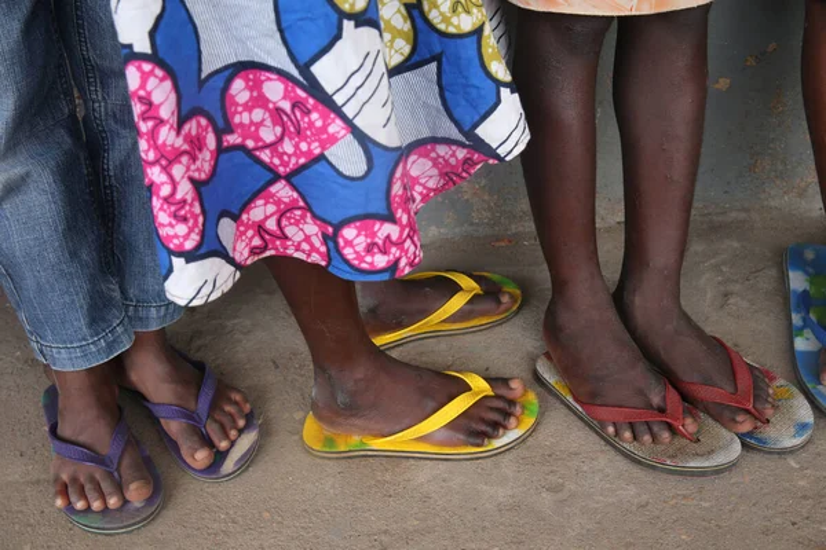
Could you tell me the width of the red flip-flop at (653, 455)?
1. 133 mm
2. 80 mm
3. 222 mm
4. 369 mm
2
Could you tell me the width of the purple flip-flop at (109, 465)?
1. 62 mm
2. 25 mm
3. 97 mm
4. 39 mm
3
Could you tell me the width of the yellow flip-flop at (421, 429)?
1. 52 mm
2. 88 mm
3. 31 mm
2
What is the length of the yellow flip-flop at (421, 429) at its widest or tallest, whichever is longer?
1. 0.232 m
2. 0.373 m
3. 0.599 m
1
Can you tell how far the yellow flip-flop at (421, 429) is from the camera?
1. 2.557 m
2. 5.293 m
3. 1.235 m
3
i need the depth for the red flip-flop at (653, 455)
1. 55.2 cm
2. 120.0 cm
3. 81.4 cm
2
